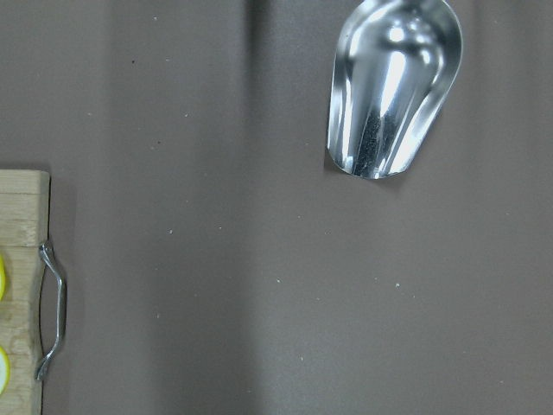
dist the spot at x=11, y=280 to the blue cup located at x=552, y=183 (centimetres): No blue cup in this image
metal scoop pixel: x=394, y=86
